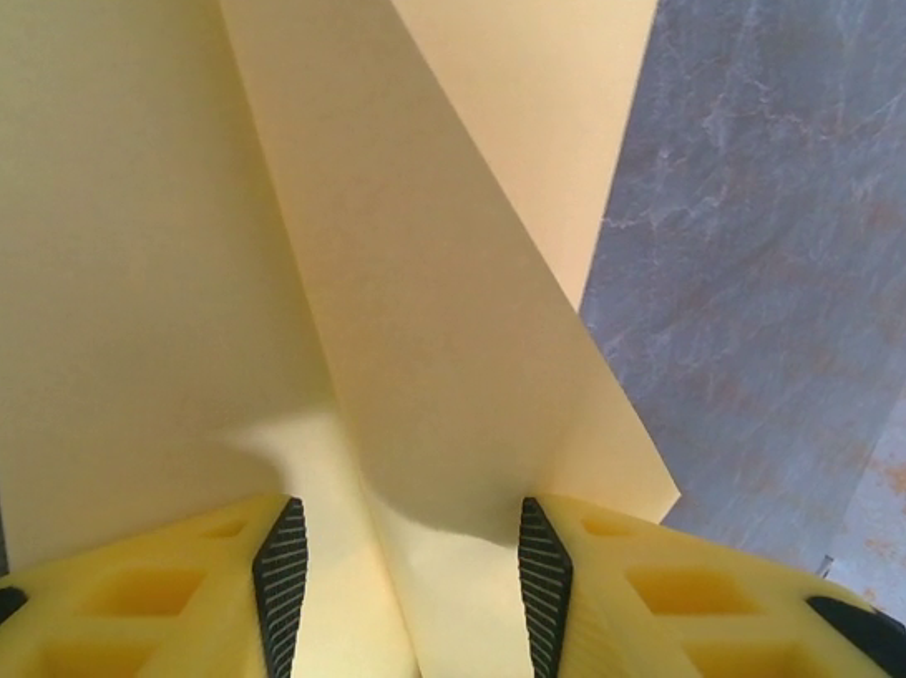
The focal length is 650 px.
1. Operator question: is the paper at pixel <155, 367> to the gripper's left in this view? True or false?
True.
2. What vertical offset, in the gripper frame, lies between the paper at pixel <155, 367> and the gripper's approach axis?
Roughly 31 millimetres up.
